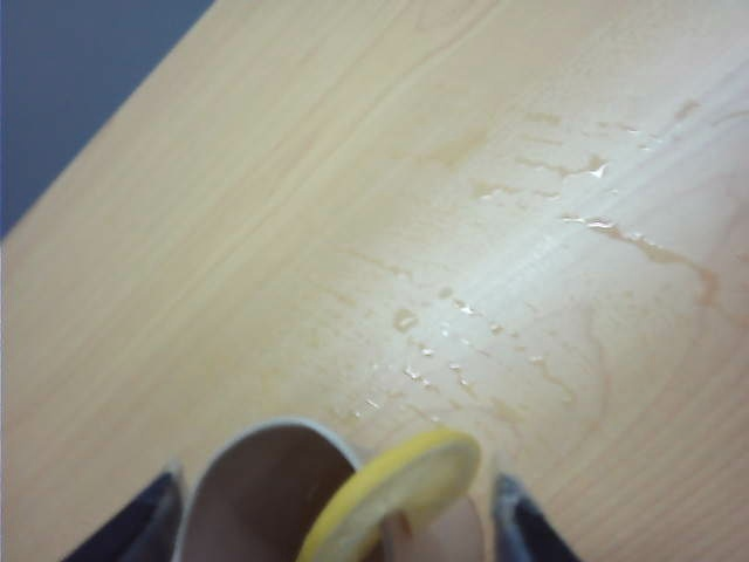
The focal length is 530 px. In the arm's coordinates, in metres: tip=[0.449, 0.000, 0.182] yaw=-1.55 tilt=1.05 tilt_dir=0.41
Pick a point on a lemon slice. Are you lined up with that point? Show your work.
Lemon slice: pixel (398, 491)
Where the gripper would land, going straight down: (447, 506)
Gap right in the picture ≈ -0.005 m
Gap up in the picture ≈ 0.003 m
Picture right, in the arm's axes = (cos(yaw), sin(yaw)) = (cos(-1.55), sin(-1.55)) = (0.021, -1.000)
Picture up, in the arm's axes = (-sin(yaw), cos(yaw)) = (1.000, 0.021)
Move = gap right × picture right + gap up × picture up = -0.005 × (0.021, -1.000) + 0.003 × (1.000, 0.021) = (0.003, 0.005) m
Target = tip + move = (0.449, 0.000) + (0.003, 0.005) = (0.452, 0.005) m
Distance to move = √(0.003² + 0.005²) = 0.006 m
Lined up (within 0.02 m)? 0.006 < 0.02, so yes
